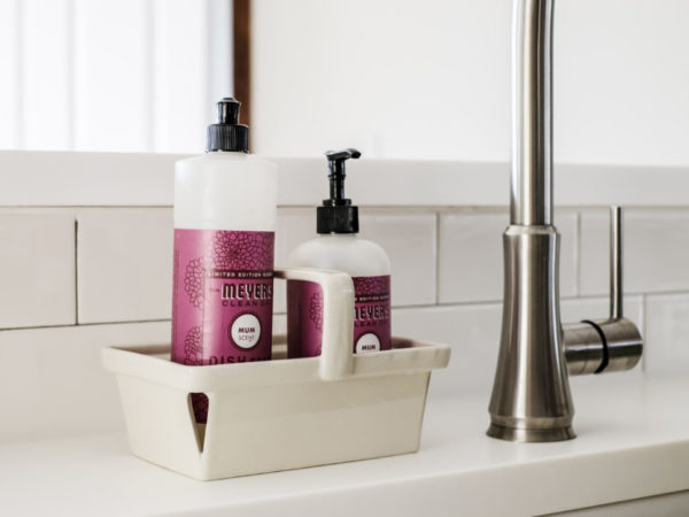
Measured across, the magenta label on bottle @ (222, 296) comes to 0.062m.
